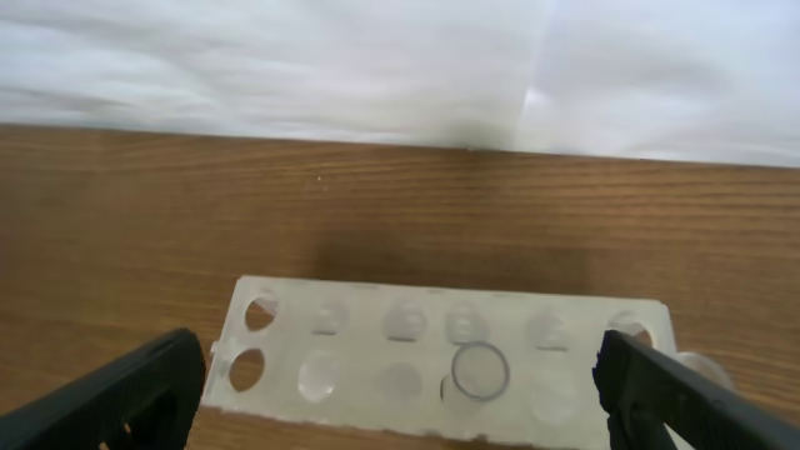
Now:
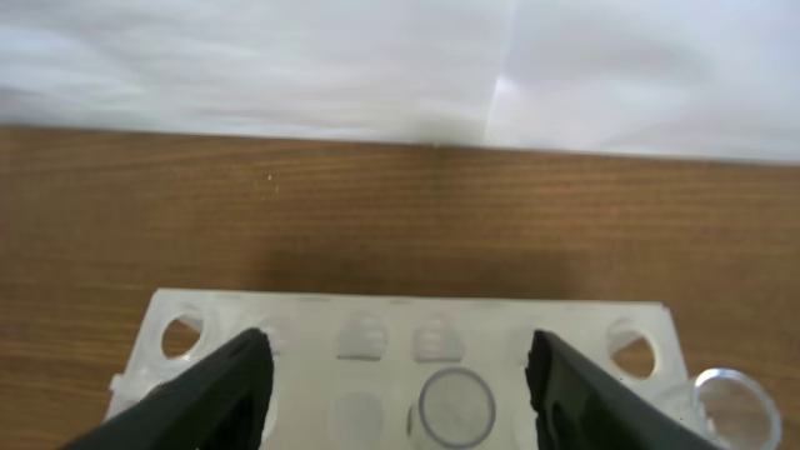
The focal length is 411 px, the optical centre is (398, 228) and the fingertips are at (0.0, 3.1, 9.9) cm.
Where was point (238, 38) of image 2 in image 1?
[296, 56]
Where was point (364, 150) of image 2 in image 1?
[404, 153]
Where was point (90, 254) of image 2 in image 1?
[169, 243]
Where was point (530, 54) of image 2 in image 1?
[558, 67]
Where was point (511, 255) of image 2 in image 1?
[536, 252]
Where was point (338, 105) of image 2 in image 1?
[381, 113]
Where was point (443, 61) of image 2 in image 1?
[477, 74]
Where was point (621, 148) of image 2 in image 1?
[646, 153]
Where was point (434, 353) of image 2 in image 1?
[465, 337]
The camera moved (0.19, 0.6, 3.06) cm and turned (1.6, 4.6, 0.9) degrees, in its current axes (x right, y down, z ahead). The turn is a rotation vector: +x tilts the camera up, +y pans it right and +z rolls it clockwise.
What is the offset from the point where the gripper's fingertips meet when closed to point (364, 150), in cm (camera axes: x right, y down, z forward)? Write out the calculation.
Match in image 1: (404, 153)
Lens distortion: small
With the camera's turn undone = (404, 153) rotated by (-1.6, -4.6, -0.9) degrees = (370, 165)
Disparity in y = 165 − 150 = 15 px
Pixels from centre = 165 − 228 = -63 px
Depth = (focal length × move down − pixels from centre × move ahead) ÷ disparity = (411 × 0.6 − (-63) × 3.06) ÷ 15 = (246.6 − (-192.78)) ÷ 15 = 439.38 ÷ 15 = 29.3 cm
Right of the camera = (x − centre x) × depth ÷ focal length = (364 − 398) × 29.3 ÷ 411 = -2.4 cm
Down from the camera = (y − centre y) × depth ÷ focal length = (150 − 228) × 29.3 ÷ 411 = -5.6 cm
From the fingertips = (right, down, depth) − fingertips = (-2.4, -5.6, 29.3) − (0.0, 3.1, 9.9) = (-2.4, -8.7, 19.4) cm
Is that point where the fingertips would close? no
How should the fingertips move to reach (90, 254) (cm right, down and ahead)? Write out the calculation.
Match in image 1: (169, 243)
Lens distortion: small
With the camera's turn undone = (169, 243) rotated by (-1.6, -4.6, -0.9) degrees = (124, 260)
Disparity in x = 124 − 90 = 34 px
Pixels from centre = 124 − 398 = -274 px
Depth = (focal length × move right − pixels from centre × move ahead) ÷ disparity = (411 × 0.19 − (-274) × 3.06) ÷ 34 = (78.09 − (-838.44)) ÷ 34 = 916.53 ÷ 34 = 27.0 cm
Right of the camera ≈ -20.5 cm
Down from the camera ≈ 1.7 cm
From the fingertips = (right, down, depth) − fingertips = (-20.5, 1.7, 27.0) − (0.0, 3.1, 9.9) = (-20.5, -1.4, 17.1) cm
Is that point where the fingertips would close? no
